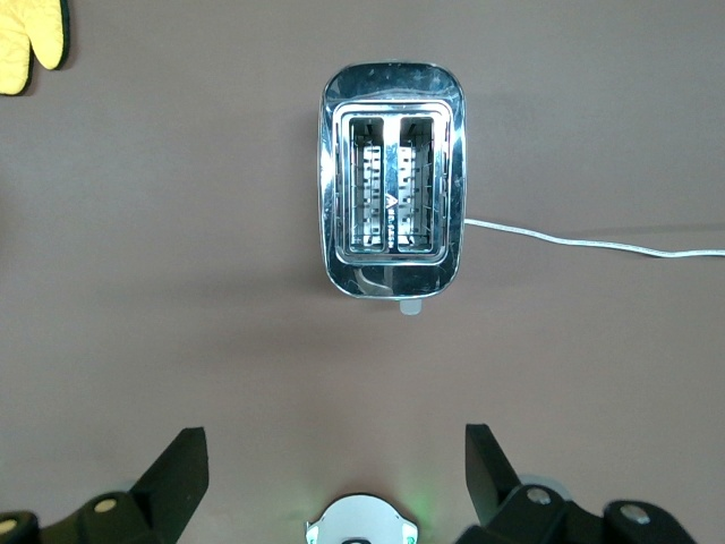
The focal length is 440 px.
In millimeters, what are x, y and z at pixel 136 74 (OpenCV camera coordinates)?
(-329, -287, 624)

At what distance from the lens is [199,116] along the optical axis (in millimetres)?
632

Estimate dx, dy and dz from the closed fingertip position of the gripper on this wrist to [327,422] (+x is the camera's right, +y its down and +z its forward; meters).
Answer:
(-0.050, 0.182, 0.549)

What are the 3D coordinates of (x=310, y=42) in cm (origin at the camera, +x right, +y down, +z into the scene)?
(-7.6, -32.3, 60.8)

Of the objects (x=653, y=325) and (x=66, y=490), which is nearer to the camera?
(x=653, y=325)

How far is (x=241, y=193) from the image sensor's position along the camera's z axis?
2.132 ft

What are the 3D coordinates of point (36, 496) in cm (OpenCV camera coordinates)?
(-57.2, 38.9, 75.8)

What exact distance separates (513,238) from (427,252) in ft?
0.758

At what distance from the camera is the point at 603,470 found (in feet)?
2.329

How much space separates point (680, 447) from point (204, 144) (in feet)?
2.880

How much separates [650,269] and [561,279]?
13.2 centimetres

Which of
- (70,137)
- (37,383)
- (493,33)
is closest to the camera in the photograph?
(493,33)

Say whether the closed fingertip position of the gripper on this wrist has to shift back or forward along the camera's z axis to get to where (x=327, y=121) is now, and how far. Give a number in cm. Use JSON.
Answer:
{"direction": "forward", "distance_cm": 28.8}

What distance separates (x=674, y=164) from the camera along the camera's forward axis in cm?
61.9

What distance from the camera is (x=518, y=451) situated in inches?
27.93

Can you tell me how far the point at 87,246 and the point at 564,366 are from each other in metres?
0.764

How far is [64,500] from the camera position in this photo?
0.758 meters

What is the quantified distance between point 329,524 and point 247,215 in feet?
1.676

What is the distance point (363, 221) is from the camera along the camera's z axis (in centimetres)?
52.8

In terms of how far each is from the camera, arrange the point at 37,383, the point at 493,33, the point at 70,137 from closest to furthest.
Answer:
the point at 493,33
the point at 70,137
the point at 37,383

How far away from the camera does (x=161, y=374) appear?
0.709 m

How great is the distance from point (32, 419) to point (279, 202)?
56.5 centimetres

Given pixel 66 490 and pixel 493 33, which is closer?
pixel 493 33

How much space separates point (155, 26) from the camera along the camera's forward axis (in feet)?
2.008

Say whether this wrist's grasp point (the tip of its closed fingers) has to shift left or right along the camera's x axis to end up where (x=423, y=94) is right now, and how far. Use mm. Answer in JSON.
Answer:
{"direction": "right", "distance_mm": 69}

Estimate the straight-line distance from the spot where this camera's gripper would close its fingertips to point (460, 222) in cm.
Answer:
34.6

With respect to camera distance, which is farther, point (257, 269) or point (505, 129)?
point (257, 269)
